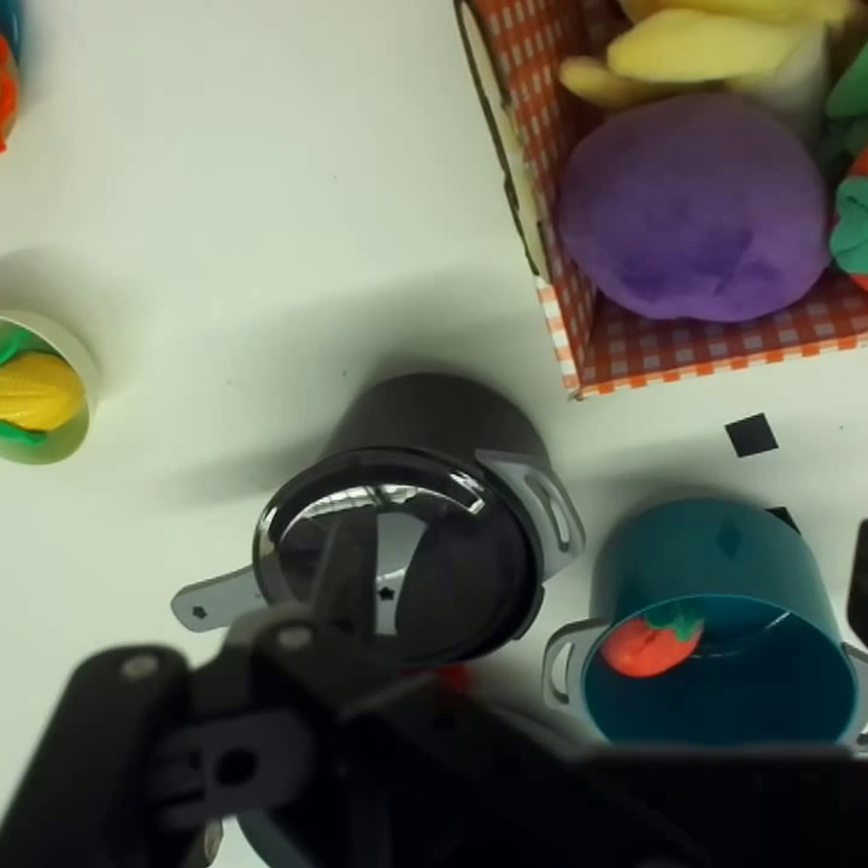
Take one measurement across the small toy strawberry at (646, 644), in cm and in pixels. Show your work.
True span ≈ 4.9 cm
Endpoints: (608, 666), (701, 614)
Span in the image = √((701 - 608)² + (666 - 614)²) = 107 px
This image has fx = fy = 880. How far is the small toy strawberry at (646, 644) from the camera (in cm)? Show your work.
Distance = focal length × true span / span in the image = 880 × 4.9 / 107 = 40.3 cm
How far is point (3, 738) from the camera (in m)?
0.624
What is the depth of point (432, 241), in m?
0.382
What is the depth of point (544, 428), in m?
0.421
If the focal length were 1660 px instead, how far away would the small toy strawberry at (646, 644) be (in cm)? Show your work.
Distance = focal length × true span / span in the image = 1660 × 4.9 / 107 = 76.0 cm
